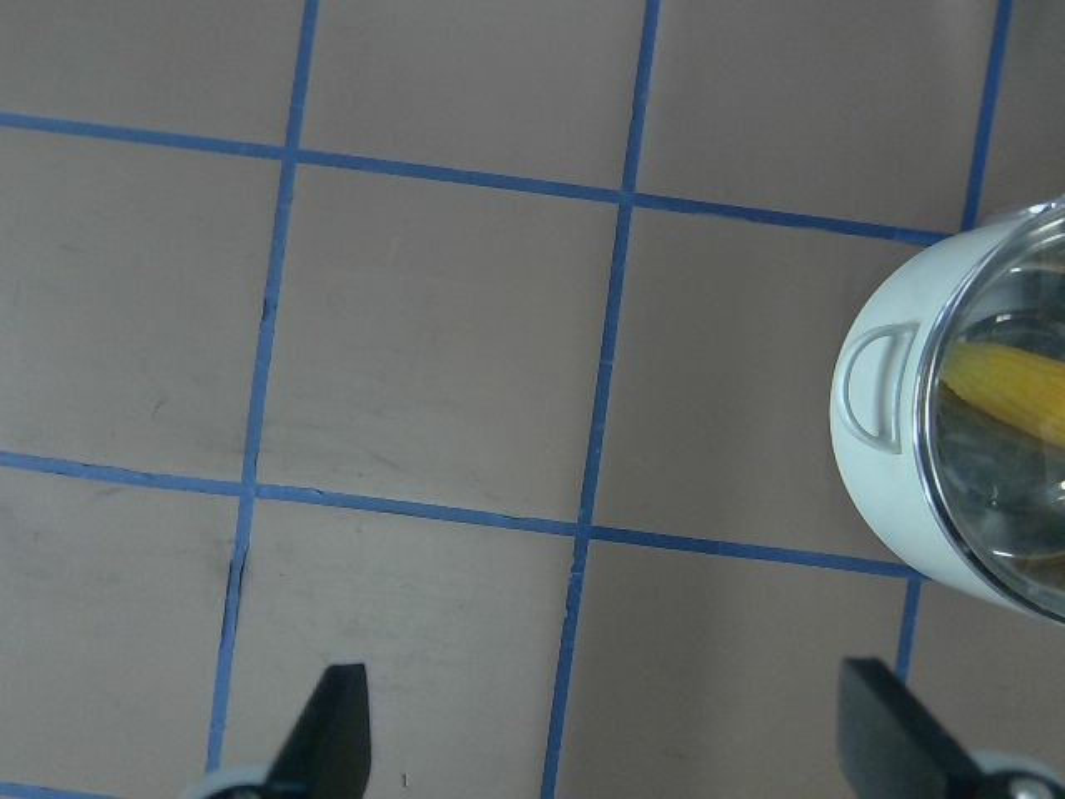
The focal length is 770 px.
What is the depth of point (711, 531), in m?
0.549
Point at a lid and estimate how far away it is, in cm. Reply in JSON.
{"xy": [989, 428], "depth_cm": 50.6}
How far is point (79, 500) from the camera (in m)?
0.546
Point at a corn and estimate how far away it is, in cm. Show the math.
Location: (1010, 383)
Opposite edges: (999, 419), (1022, 350)
Span in pixels = sqrt((1022 - 999)^2 + (419 - 350)^2) = 73 px
Real span: about 4.4 cm
Distance = focal length * real span / span in pixels = 770 * 4.4 / 73 = 46.4 cm
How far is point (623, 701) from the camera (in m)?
0.550
